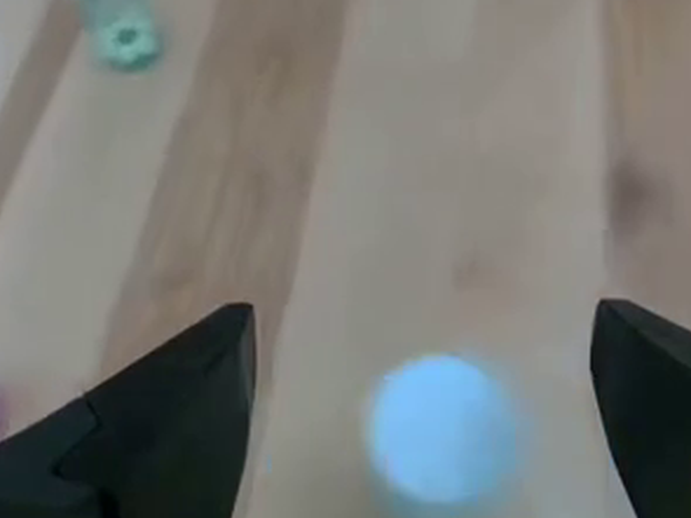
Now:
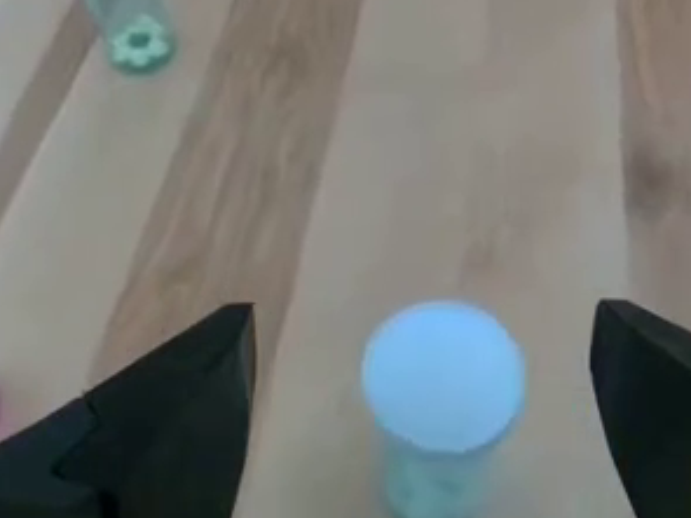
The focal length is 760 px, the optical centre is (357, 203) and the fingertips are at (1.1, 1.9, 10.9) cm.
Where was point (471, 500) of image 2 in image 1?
[464, 510]
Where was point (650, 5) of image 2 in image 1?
[633, 9]
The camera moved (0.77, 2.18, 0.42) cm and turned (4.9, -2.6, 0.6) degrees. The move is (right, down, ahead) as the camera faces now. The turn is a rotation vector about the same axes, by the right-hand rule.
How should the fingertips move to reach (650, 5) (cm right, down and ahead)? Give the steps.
Match in image 1: (633, 9)
Lens distortion: small
Without the rotation = (633, 9) rotated by (-4.9, 2.6, -0.6) degrees = (666, 71)
Disparity in y = 71 - 5 = 66 px
Pixels from centre = 71 - 203 = -132 px
Depth = (focal length * move down - pixels from centre * move ahead) / disparity = (760 * 2.18 - (-132) * 0.42) / 66 = (1656.8 - (-55.44)) / 66 = 1712.24 / 66 = 25.9 cm
Right of the camera = (x - centre x) * depth / focal length = (650 - 357) * 25.9 / 760 = 10.0 cm
Down from the camera = (y - centre y) * depth / focal length = (5 - 203) * 25.9 / 760 = -6.7 cm
From the fingertips = (right, down, depth) - fingertips = (10.0, -6.7, 25.9) - (1.1, 1.9, 10.9) = (8.9, -8.6, 15.0) cm
Between the fingers? no
